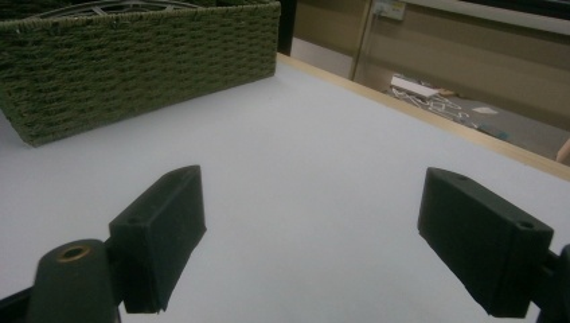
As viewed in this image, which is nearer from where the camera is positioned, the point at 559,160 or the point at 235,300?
the point at 235,300

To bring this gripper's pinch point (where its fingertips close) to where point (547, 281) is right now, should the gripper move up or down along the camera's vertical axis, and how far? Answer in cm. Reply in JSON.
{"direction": "down", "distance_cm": 1.8}

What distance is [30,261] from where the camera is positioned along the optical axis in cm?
20.8

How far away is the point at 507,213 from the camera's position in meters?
0.069

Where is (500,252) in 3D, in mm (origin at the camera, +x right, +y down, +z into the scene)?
(51, 21, 68)

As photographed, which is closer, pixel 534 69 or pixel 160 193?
pixel 160 193

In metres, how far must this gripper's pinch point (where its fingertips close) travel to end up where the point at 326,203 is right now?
0.175

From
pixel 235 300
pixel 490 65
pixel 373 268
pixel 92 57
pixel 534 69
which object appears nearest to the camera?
pixel 235 300

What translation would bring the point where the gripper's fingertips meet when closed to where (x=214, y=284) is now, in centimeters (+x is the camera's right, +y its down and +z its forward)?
(-5.8, 7.9, 9.5)

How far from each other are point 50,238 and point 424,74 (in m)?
1.748

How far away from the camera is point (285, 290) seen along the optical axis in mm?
209

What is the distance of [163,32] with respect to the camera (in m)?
0.353

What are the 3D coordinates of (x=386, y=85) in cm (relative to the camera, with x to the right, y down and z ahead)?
(79.8, -59.9, 226.5)

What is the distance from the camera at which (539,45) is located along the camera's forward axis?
48.42 inches

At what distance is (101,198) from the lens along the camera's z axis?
0.857 feet

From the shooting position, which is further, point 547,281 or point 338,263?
point 338,263

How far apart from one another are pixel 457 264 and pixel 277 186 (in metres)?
0.220

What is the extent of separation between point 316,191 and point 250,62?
0.281 meters

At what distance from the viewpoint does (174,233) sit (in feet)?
0.255

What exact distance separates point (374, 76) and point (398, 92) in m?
0.332

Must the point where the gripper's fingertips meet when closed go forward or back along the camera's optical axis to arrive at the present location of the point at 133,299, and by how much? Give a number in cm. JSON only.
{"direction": "back", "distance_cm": 4.3}

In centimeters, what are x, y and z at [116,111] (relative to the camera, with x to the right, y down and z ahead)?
(-20.5, -6.3, 35.4)

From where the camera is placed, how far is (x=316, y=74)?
1.984ft

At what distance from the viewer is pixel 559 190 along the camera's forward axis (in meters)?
0.331

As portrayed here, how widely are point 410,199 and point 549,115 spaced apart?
4.894ft

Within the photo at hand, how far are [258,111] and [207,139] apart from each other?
0.330 feet

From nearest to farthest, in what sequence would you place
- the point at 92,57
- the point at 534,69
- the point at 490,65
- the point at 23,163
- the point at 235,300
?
1. the point at 235,300
2. the point at 23,163
3. the point at 92,57
4. the point at 534,69
5. the point at 490,65
